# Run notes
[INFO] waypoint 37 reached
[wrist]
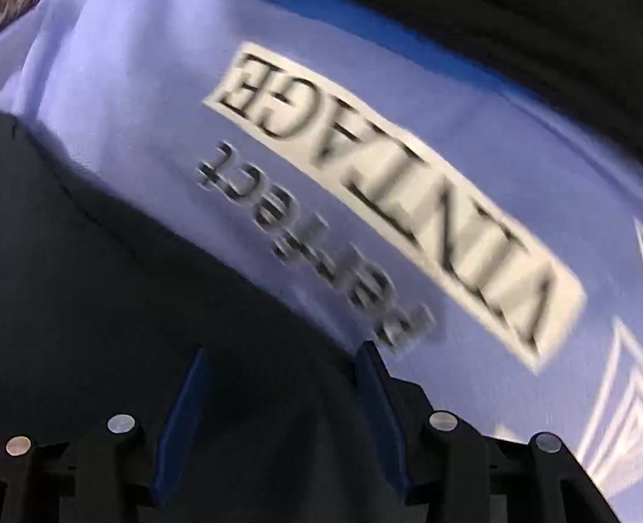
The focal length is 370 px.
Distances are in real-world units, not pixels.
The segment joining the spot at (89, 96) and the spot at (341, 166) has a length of 14.4 centimetres.
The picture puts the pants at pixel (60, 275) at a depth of 13.5 centimetres.
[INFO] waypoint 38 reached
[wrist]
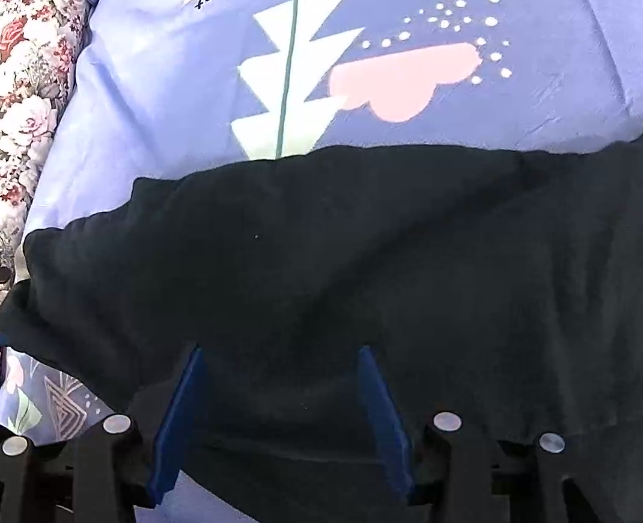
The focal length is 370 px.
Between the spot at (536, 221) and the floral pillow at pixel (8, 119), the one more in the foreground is the spot at (536, 221).
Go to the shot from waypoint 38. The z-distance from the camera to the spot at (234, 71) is 24.1 centimetres.
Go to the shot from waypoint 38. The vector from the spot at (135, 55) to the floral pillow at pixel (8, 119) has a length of 24.4 centimetres.
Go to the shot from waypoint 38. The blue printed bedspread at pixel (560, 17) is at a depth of 13.7 centimetres.
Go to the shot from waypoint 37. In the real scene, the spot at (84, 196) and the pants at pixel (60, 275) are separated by 3.8 centimetres, point to point.
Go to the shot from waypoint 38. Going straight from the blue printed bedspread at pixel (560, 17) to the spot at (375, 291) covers 18.1 centimetres.
